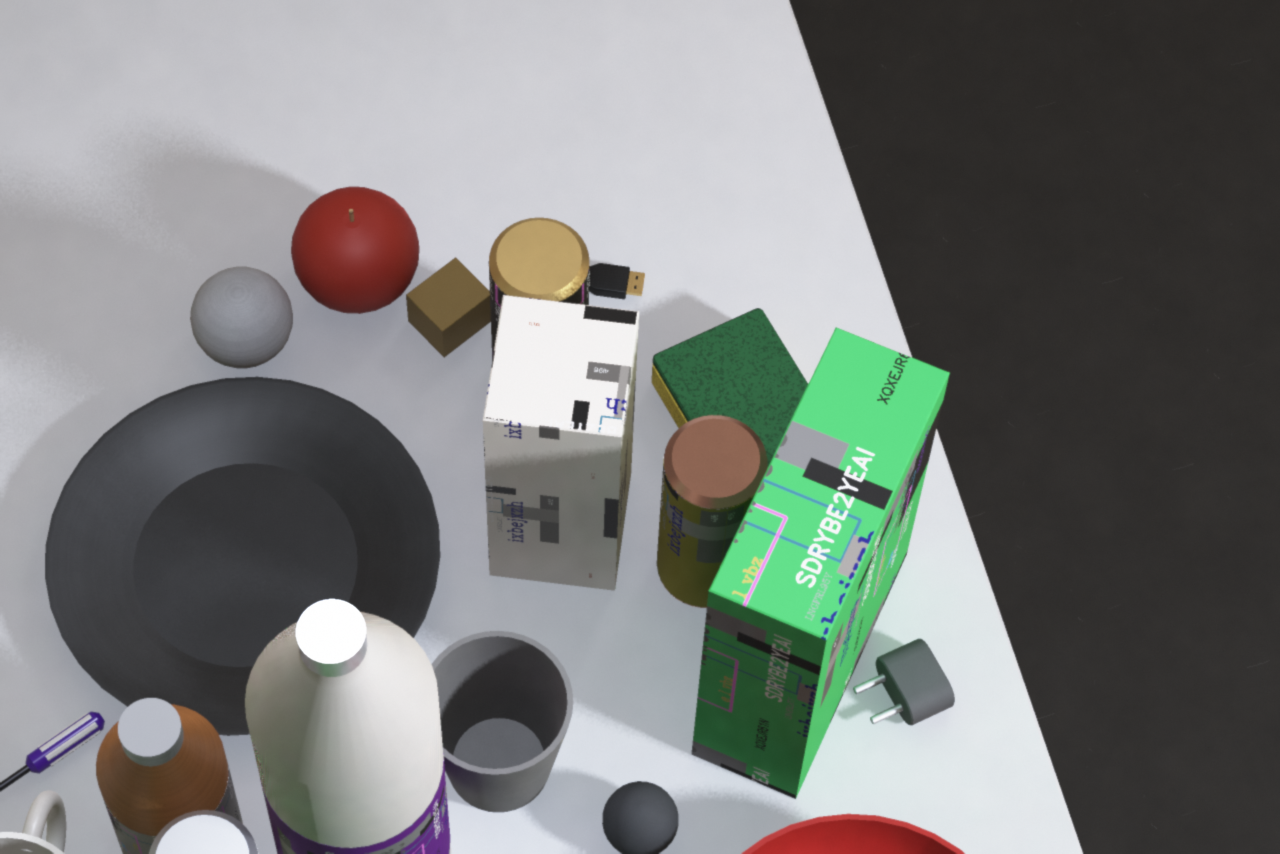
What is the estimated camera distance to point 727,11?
191.9 centimetres

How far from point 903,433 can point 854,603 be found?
8.8 centimetres

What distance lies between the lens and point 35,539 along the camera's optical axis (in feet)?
5.749

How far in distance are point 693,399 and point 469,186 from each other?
7.93 inches

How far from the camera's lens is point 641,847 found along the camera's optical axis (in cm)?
165.1

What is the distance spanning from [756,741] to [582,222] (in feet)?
1.172

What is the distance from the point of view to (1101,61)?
2.720 metres

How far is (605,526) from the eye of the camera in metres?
1.674

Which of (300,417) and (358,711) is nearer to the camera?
(358,711)

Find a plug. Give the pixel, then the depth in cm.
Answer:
(615,281), 182.4 cm

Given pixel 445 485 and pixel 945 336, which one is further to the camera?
pixel 945 336

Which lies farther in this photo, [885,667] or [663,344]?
[663,344]

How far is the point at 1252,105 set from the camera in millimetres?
2704

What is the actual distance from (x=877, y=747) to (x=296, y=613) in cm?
32.0

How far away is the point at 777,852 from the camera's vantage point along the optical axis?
1.640m

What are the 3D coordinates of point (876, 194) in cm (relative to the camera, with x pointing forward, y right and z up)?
(265.5, 19.6, 19.2)

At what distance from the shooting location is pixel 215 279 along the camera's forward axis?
1.770 meters

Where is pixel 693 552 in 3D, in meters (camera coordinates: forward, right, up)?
(1.678, 0.028, -0.066)
